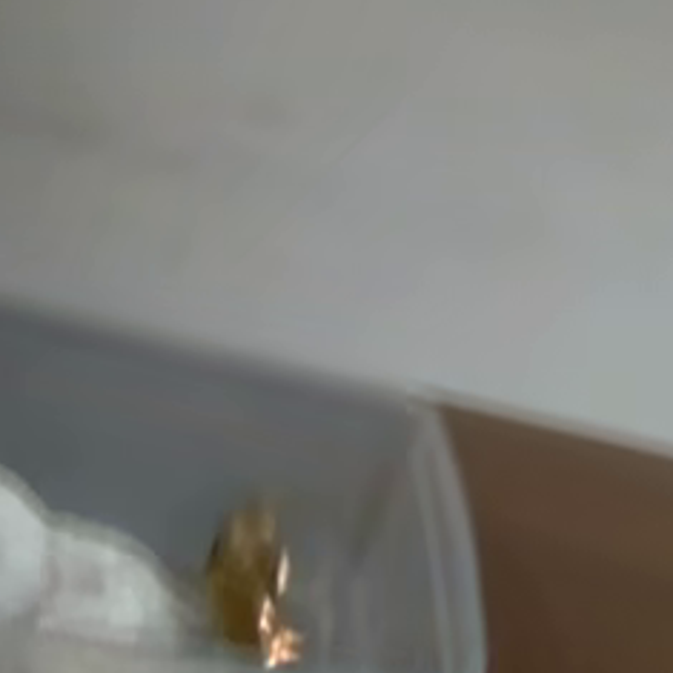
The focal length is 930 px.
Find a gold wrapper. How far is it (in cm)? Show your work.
Position in the image: (244, 571)
Opposite edges: (209, 596), (285, 581)
Span in pixels = sqrt((285 - 209)**2 + (596 - 581)**2) = 77 px
Real span ~ 3.1 cm
Distance from the camera = focal length * real span / span in pixels = 930 * 3.1 / 77 = 37.4 cm
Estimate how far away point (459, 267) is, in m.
0.65
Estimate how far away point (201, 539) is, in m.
0.44
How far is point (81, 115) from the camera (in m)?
0.59
